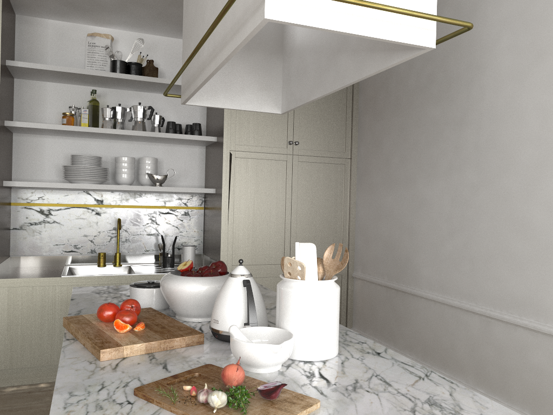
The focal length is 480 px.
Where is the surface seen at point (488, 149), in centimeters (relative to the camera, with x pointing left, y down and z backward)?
(-108, -30, -245)

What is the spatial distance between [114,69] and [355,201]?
1968 millimetres

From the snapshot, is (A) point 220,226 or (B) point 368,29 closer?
(B) point 368,29

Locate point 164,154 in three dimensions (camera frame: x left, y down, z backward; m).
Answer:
(0.85, -0.41, -3.65)

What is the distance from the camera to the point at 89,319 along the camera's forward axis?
1.49 metres

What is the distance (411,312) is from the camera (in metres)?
3.00

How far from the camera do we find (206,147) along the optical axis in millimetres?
3751

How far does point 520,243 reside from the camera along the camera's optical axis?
2251 millimetres

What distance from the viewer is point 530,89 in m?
2.22

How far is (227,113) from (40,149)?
1337mm

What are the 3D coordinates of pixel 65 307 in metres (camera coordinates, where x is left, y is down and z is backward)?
(1.29, 0.61, -2.93)

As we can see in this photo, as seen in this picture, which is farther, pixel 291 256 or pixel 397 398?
pixel 291 256

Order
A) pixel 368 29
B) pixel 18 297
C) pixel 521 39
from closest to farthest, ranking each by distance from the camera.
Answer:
pixel 368 29, pixel 521 39, pixel 18 297

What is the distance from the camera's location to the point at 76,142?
3423 mm

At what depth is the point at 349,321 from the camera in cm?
365

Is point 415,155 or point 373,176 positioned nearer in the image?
point 415,155

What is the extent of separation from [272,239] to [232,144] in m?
0.73

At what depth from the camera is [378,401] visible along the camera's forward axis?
3.27 ft

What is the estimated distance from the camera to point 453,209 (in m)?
2.67

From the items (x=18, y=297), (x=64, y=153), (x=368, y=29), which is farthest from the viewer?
(x=64, y=153)

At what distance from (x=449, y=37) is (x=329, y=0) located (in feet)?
1.05

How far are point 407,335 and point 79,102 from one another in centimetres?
276

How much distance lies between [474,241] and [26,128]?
2.77 metres
